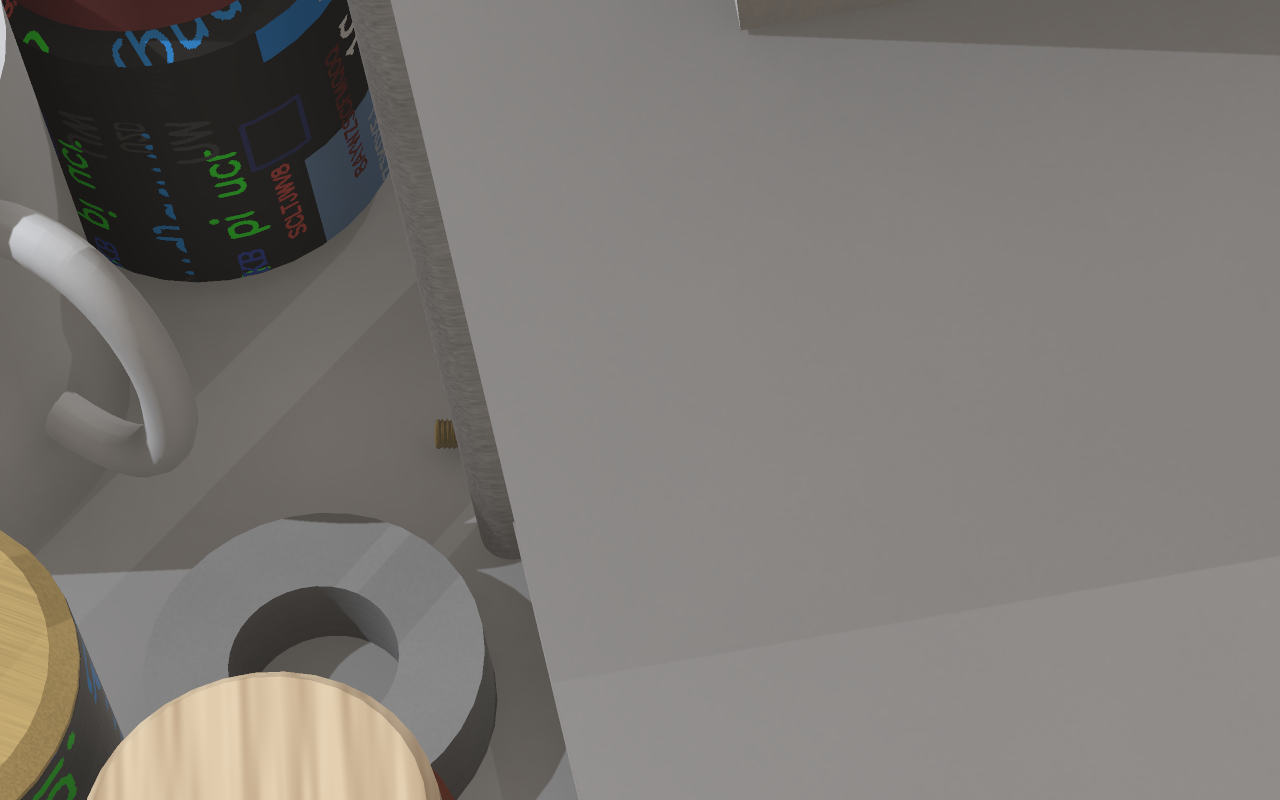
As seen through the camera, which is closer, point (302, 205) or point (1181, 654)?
point (1181, 654)

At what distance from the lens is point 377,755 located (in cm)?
68.9

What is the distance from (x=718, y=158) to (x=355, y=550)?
31.6 cm

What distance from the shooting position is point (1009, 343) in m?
0.50

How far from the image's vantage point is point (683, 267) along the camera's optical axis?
1.680ft

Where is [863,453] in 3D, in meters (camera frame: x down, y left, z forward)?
(0.006, -0.025, 0.496)

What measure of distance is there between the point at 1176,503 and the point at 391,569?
0.35 meters

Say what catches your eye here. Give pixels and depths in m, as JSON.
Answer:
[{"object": "mug", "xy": [60, 348], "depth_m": 0.826}]

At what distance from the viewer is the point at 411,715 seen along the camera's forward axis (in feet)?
2.64

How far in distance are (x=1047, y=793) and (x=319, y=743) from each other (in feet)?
0.79

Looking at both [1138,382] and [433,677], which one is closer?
[1138,382]

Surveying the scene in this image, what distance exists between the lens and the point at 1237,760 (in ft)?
1.54

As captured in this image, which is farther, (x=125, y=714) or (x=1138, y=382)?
(x=125, y=714)

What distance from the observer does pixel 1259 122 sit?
515 mm

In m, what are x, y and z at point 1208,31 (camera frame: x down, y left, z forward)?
(-0.044, -0.068, 0.523)

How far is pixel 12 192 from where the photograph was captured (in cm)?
78.7

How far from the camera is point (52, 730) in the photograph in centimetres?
69.5

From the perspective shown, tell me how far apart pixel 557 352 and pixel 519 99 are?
37 millimetres
